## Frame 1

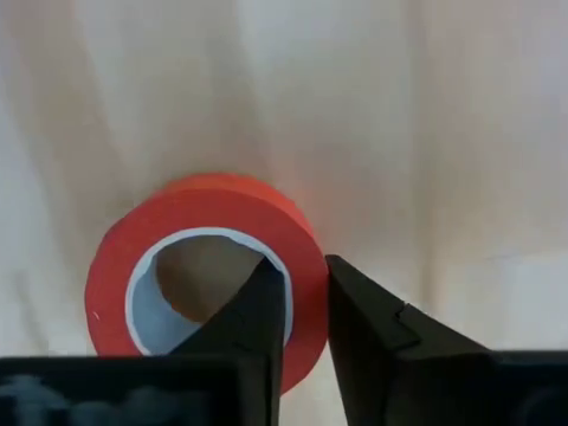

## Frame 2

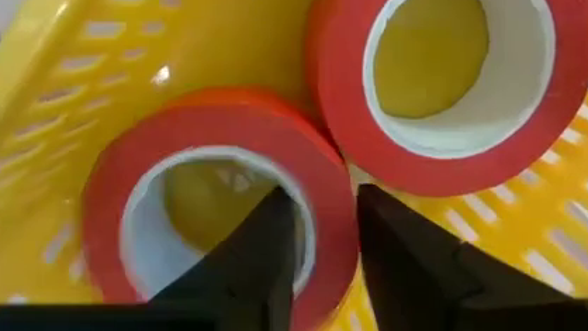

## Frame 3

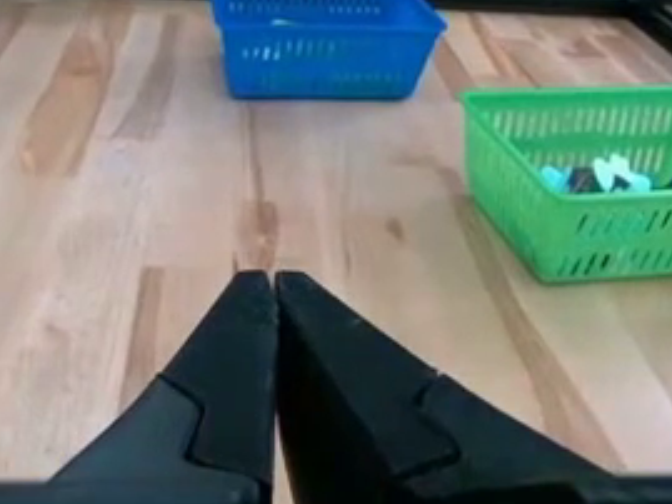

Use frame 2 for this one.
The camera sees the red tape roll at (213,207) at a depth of 12.8 centimetres.
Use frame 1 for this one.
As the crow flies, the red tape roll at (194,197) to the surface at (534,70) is 9.3 centimetres.
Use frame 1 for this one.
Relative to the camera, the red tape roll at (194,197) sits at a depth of 9.0 centimetres.
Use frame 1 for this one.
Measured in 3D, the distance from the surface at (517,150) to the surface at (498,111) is 1.2 centimetres.
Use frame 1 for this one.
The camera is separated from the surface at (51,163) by 11.3 centimetres.
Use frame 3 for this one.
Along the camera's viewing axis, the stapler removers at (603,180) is 40.5 centimetres out.
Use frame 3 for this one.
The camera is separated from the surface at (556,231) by 38.4 centimetres.
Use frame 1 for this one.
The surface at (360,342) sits 7.8 centimetres from the camera.
